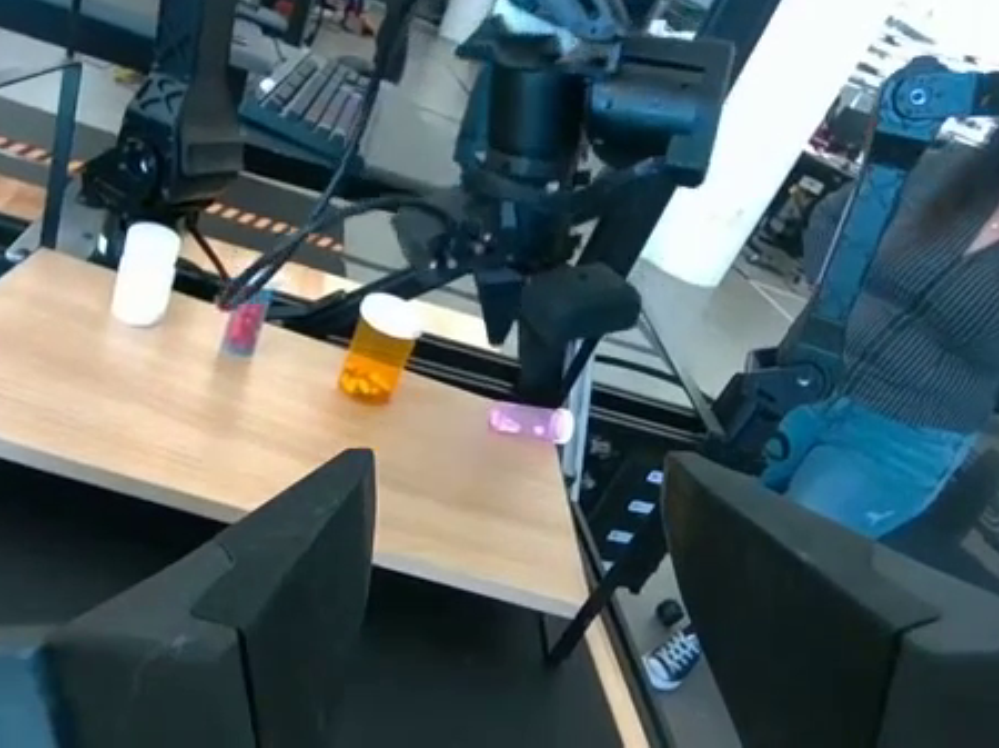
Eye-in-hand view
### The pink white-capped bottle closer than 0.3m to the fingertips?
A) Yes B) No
B

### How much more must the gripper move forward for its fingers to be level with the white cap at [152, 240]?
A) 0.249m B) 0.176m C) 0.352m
C

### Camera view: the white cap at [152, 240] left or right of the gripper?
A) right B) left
B

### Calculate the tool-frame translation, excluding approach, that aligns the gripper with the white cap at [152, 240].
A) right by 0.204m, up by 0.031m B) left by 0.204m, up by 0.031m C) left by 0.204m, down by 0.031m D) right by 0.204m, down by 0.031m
C

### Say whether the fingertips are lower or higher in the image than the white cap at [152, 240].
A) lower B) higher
A

